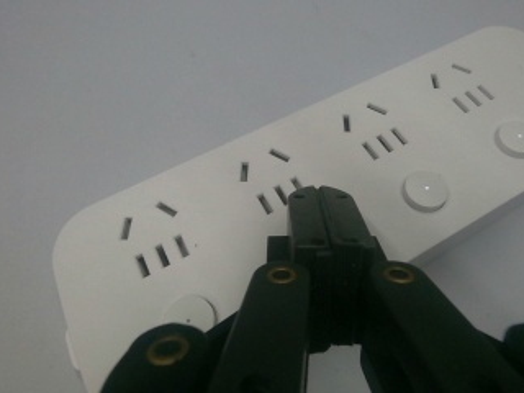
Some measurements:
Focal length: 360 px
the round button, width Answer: Close to 1.5 cm.
